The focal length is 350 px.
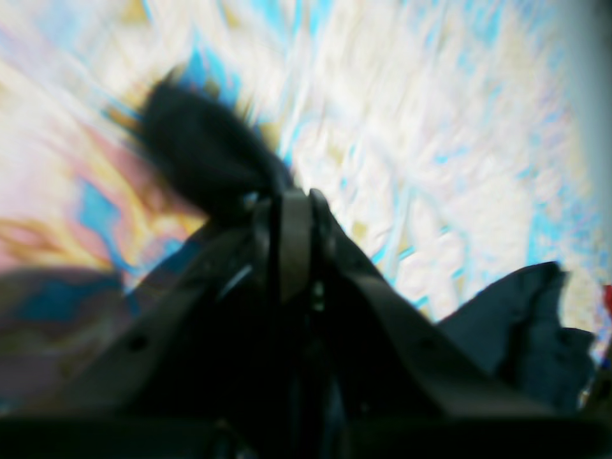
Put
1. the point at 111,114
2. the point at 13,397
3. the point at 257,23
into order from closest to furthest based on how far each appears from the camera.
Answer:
the point at 13,397
the point at 111,114
the point at 257,23

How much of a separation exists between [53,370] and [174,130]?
9.4 cm

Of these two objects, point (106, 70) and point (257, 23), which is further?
point (257, 23)

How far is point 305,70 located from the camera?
21.2 centimetres

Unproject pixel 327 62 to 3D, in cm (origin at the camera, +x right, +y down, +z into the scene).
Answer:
(1.4, -11.0, 22.9)

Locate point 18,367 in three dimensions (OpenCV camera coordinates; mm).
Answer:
(-91, 44, 104)

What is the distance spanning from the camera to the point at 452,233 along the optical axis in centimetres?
30.6

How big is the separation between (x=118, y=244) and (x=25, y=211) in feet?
0.10

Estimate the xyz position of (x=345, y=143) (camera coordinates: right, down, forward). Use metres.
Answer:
(0.025, -0.056, 0.229)

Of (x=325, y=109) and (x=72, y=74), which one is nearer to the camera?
(x=72, y=74)

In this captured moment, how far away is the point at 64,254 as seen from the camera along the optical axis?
0.12m

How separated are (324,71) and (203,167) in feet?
0.43

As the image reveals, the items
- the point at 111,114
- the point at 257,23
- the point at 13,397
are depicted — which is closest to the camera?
the point at 13,397

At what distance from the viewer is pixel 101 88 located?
0.13 metres

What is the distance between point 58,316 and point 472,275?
303mm

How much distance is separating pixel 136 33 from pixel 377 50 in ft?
0.61

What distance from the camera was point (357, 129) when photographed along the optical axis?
0.24m

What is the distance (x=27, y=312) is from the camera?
0.353ft

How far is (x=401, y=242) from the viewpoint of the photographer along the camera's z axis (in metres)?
0.25

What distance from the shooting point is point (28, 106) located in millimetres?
115

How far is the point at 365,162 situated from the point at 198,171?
13.7 centimetres

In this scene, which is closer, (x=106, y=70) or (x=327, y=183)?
(x=106, y=70)

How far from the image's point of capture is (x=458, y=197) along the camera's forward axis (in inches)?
12.58
